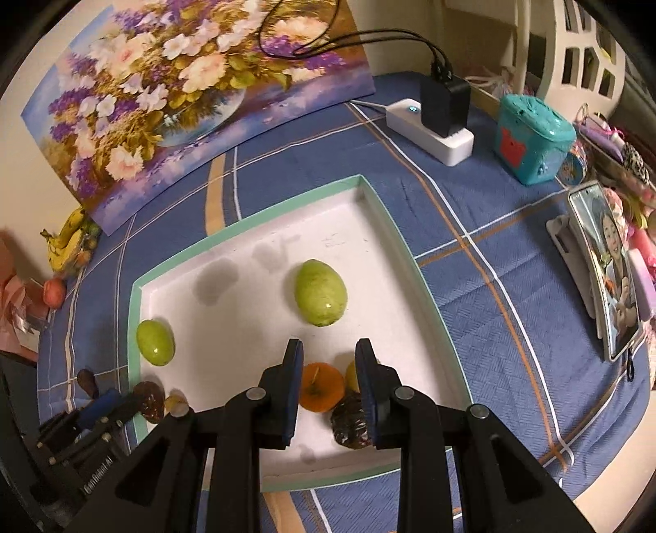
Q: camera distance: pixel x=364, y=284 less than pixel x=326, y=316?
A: no
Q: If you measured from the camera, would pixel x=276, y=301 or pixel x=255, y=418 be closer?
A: pixel x=255, y=418
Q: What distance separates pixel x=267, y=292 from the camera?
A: 225 mm
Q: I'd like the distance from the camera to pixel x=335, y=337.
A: 194 mm
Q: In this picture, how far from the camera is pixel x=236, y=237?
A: 244 mm
